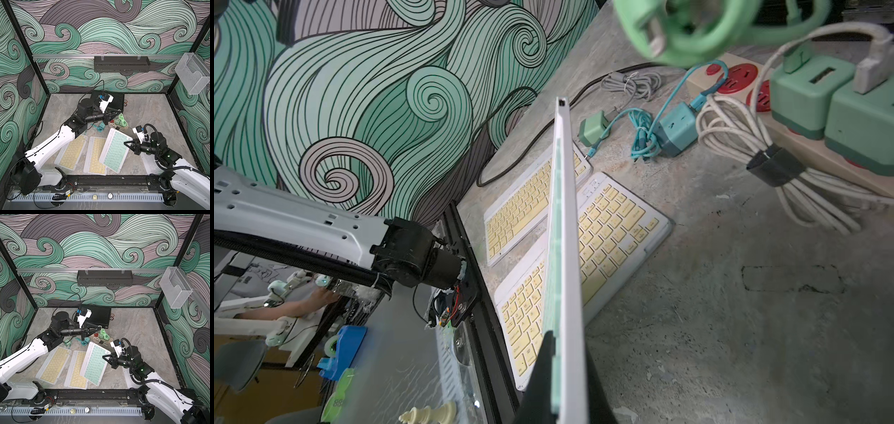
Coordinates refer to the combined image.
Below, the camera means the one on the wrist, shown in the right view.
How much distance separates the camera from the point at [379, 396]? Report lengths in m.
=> 0.457 m
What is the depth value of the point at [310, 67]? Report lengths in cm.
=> 46.7 cm
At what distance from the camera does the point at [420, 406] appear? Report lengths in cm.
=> 37.0 cm
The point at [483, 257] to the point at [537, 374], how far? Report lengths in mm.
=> 409 mm
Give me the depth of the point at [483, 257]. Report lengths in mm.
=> 455 mm
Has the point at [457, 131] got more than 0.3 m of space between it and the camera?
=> Yes
